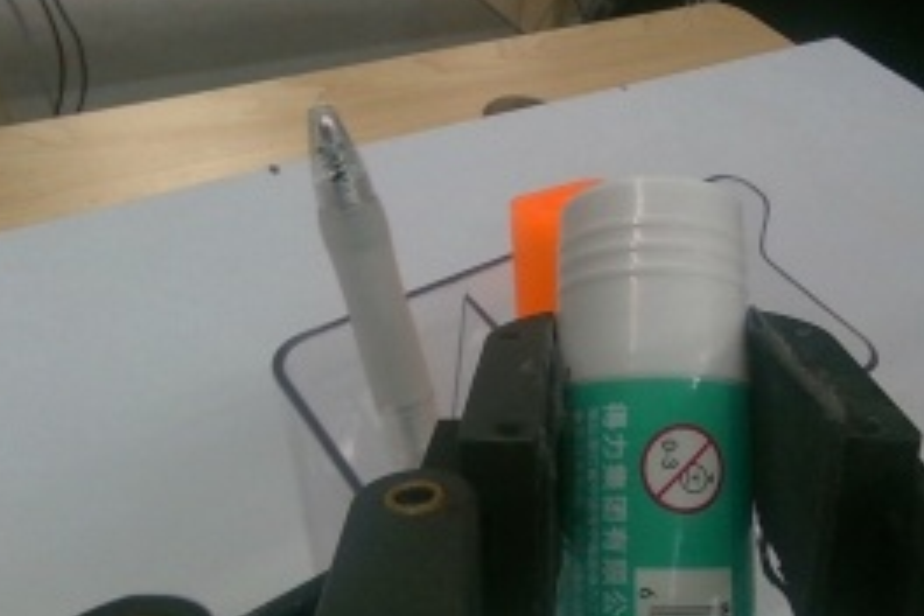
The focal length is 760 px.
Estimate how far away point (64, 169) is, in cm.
33.7
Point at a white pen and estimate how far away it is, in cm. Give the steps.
Position in the image: (348, 211)
Opposite edges: (343, 293), (400, 275)
Span in pixels = √((400 - 343)² + (293 - 275)²) = 60 px
Actual span ≈ 1.1 cm
Depth = focal length × actual span / span in pixels = 760 × 1.1 / 60 = 13.9 cm
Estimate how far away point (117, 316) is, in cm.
26.3
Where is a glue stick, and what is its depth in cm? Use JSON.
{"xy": [659, 568], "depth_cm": 8.8}
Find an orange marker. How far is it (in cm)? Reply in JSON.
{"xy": [533, 218], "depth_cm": 15.2}
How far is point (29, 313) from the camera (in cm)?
25.7
